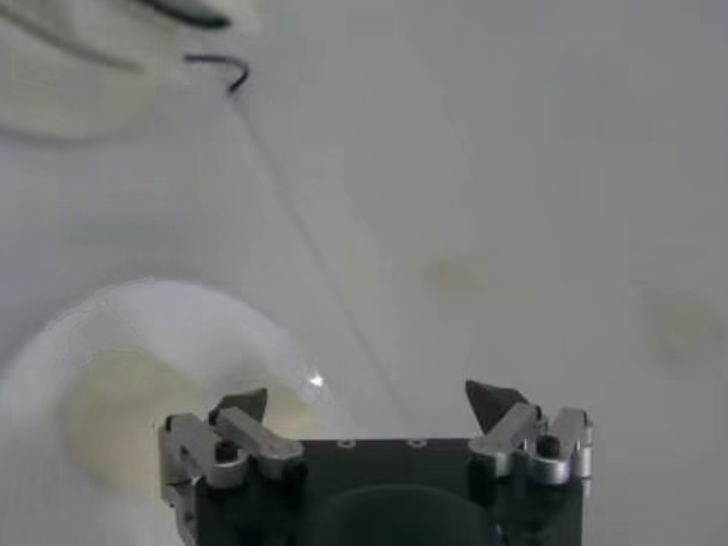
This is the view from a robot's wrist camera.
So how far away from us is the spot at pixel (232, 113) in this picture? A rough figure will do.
63 cm
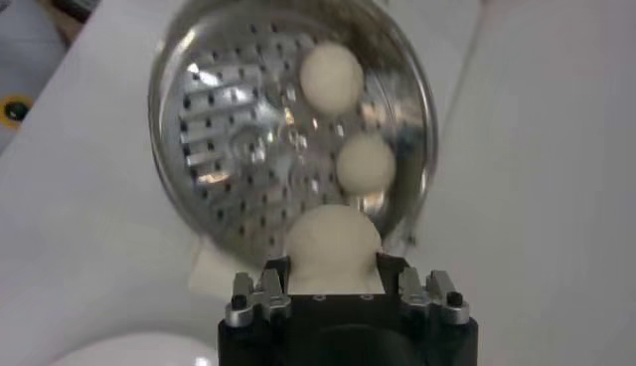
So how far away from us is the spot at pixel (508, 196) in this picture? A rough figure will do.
49 cm
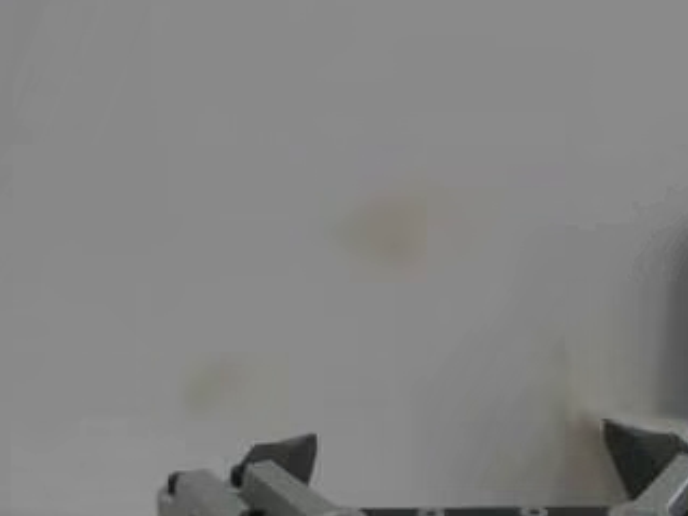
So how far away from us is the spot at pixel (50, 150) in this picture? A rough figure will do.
72 cm
